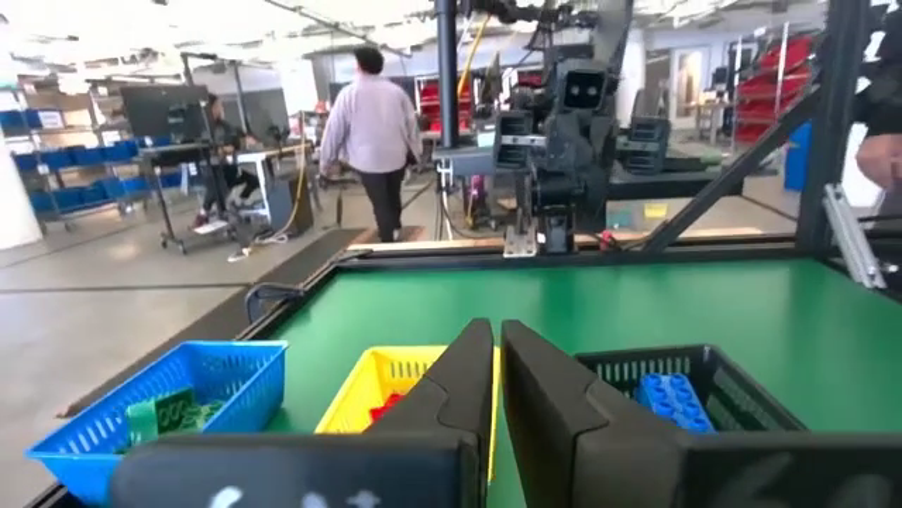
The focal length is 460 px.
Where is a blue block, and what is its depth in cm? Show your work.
Position in the image: (665, 395)
Endpoints: (642, 380), (705, 413)
Apparent size = sqrt((705 - 642)^2 + (413 - 380)^2) = 71 px
Real size ≈ 4.7 cm
Depth = focal length * real size / apparent size = 460 * 4.7 / 71 = 30.5 cm
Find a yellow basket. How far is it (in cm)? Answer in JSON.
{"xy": [389, 369], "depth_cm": 39.5}
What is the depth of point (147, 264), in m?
3.79
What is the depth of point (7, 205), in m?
4.36
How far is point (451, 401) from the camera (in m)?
0.07
